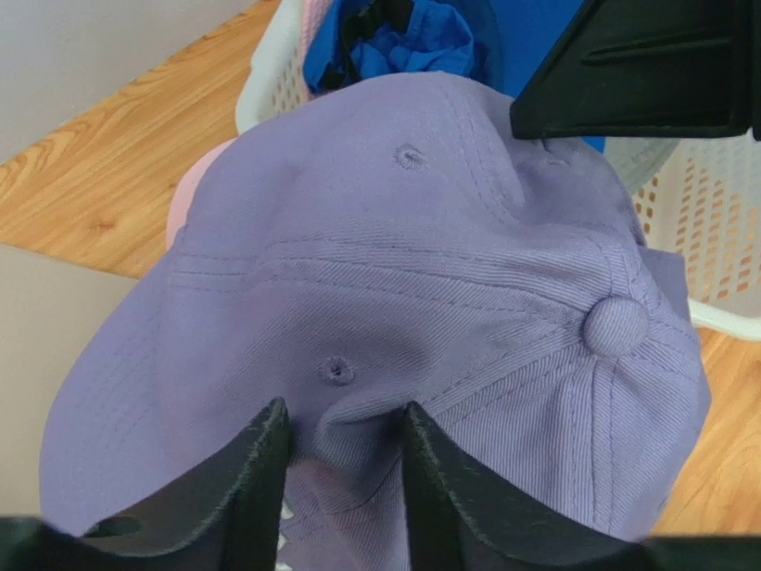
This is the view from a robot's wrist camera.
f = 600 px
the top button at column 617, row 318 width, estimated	1.8 centimetres
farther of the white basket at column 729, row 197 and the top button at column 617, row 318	the white basket
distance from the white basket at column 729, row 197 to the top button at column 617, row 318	34.8 centimetres
